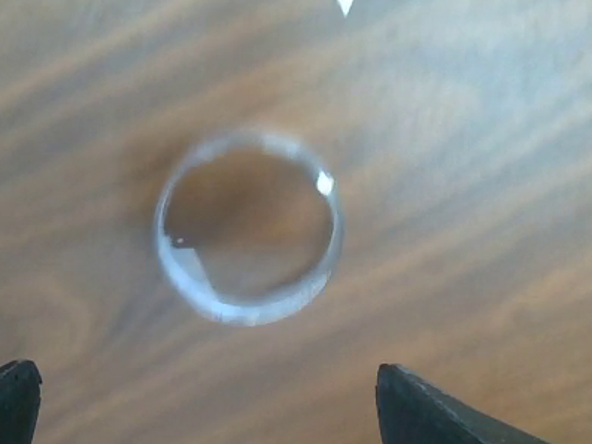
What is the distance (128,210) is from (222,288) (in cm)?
4.5

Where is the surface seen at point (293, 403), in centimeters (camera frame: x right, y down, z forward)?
(-0.1, 7.5, 23.5)

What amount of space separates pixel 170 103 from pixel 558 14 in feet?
0.411

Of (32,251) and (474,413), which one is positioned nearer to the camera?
(474,413)

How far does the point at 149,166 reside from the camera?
19.8cm

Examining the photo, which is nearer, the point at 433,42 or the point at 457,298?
the point at 433,42

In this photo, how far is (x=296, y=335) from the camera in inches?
8.86

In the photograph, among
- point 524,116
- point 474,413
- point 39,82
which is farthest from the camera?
point 524,116

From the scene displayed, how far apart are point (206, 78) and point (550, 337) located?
166mm

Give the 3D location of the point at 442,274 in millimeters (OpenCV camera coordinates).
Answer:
(54, 20, 222)

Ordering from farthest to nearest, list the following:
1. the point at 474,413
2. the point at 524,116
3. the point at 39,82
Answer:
1. the point at 524,116
2. the point at 39,82
3. the point at 474,413

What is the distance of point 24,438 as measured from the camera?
127mm

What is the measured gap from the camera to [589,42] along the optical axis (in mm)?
200

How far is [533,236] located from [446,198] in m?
0.037

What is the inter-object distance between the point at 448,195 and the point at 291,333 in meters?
0.077

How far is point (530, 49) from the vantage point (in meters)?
0.199

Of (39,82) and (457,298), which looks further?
(457,298)

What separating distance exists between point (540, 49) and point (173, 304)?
5.97 inches

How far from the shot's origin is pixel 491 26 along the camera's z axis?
19.5 cm

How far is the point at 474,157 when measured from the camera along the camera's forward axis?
209 millimetres

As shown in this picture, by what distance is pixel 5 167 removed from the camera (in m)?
0.192

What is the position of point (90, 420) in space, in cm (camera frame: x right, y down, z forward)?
(-8.6, 8.3, 22.9)

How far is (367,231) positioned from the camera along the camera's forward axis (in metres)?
0.214
